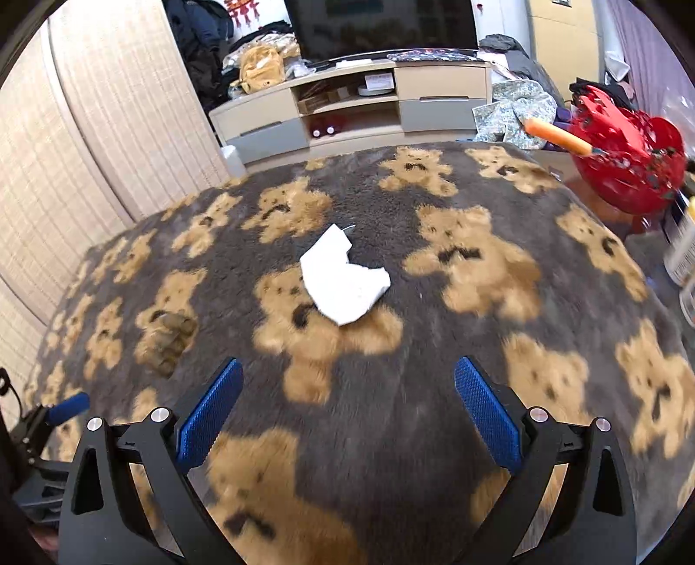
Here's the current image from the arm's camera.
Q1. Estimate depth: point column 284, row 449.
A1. roughly 138 mm

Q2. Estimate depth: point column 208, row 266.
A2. roughly 268 mm

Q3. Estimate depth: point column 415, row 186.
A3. roughly 276 mm

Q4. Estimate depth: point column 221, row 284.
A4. roughly 244 mm

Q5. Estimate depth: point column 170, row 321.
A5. roughly 225 mm

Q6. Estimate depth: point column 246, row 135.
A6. roughly 1226 mm

